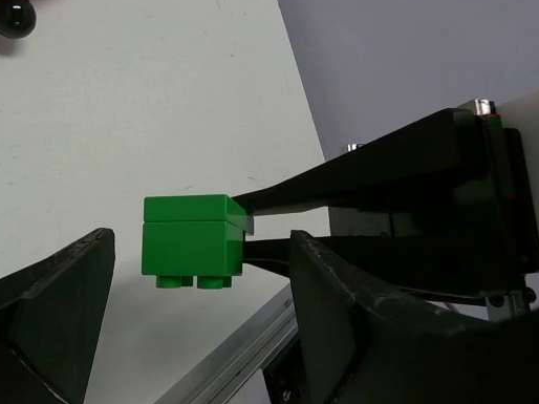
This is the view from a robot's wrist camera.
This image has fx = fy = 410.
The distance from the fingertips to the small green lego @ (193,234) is 3 mm.
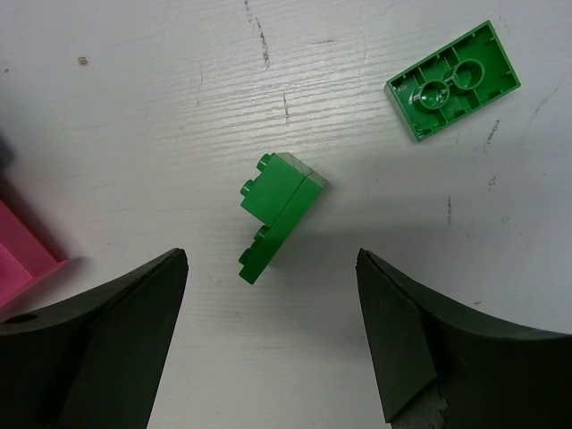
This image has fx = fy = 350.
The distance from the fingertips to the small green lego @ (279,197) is 36 mm.
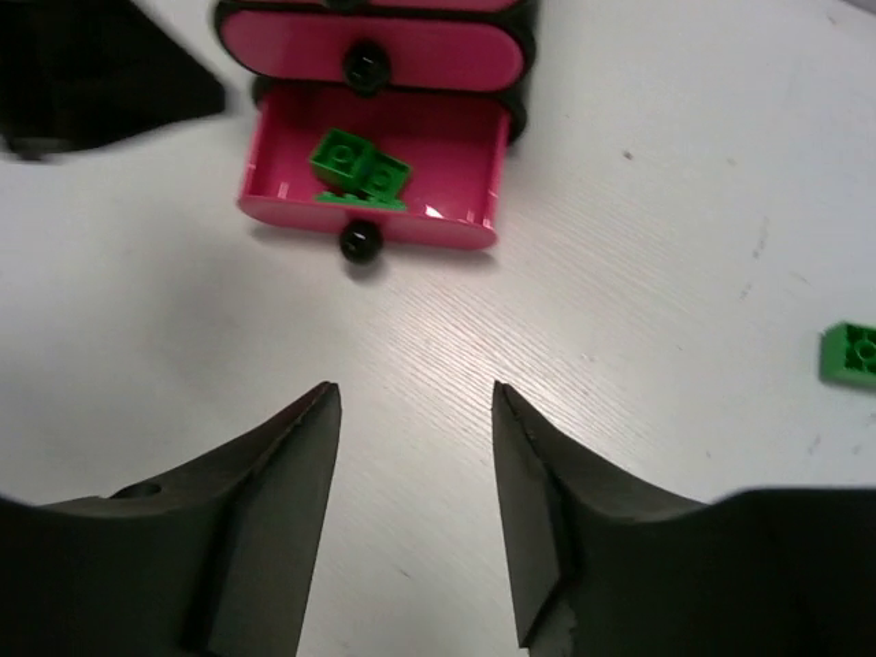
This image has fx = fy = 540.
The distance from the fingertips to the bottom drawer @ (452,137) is 291 mm.
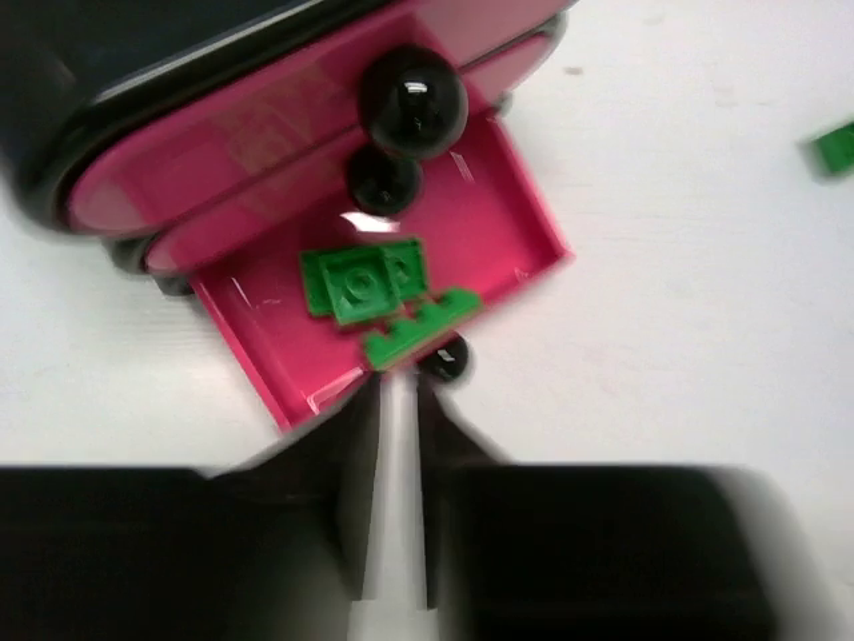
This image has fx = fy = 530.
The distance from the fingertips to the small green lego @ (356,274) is 115 mm.
